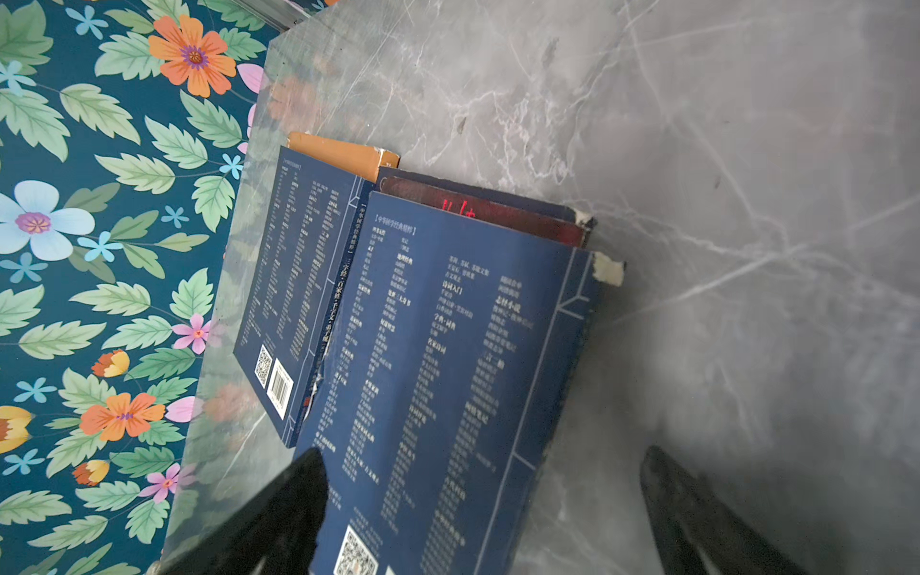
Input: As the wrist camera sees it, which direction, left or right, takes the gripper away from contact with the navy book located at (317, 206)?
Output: Right
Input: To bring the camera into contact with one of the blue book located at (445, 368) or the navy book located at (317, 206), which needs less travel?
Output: The blue book
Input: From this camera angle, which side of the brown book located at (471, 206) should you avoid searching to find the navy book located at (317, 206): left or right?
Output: Right
